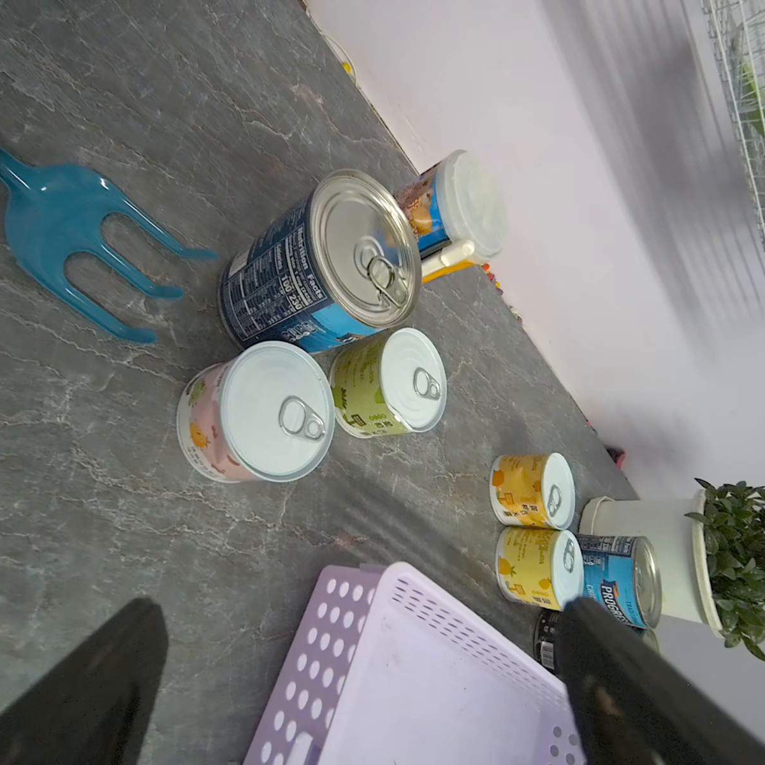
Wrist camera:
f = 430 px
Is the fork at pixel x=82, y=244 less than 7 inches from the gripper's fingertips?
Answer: nope
